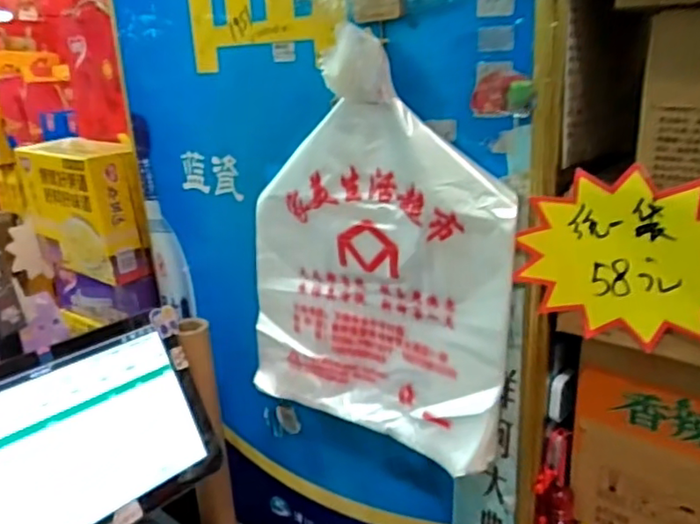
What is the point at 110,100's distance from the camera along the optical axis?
1.075 meters

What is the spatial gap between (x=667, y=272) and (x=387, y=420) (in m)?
0.312

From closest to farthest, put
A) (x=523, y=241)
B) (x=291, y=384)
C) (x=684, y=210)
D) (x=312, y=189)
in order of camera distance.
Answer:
(x=684, y=210), (x=523, y=241), (x=312, y=189), (x=291, y=384)

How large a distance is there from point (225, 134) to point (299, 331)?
10.39 inches

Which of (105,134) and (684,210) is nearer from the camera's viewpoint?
(684,210)

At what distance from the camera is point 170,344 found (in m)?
0.701

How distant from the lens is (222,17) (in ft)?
2.301

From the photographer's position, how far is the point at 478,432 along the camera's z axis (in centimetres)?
56.4

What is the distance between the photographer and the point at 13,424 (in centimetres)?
58.4

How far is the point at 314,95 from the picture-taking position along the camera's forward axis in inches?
25.12

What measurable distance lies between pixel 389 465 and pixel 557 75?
1.544 feet

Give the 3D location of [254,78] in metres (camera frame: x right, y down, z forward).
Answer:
(-0.109, -0.210, 0.698)

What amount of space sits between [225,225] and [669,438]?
55.5 cm

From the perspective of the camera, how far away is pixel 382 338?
643mm

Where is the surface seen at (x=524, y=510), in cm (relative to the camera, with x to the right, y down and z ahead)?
(17.9, 25.4, 62.4)

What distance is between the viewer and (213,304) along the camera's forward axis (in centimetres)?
86.4

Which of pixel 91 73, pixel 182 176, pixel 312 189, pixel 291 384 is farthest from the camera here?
pixel 91 73

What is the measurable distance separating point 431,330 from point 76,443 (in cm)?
37.5

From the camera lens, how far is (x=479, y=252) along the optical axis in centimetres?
54.5

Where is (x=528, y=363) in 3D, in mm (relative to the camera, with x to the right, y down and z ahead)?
(168, 96, 576)

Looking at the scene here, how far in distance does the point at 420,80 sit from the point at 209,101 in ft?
1.026

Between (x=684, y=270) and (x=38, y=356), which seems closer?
(x=684, y=270)

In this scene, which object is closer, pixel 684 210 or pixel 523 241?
pixel 684 210
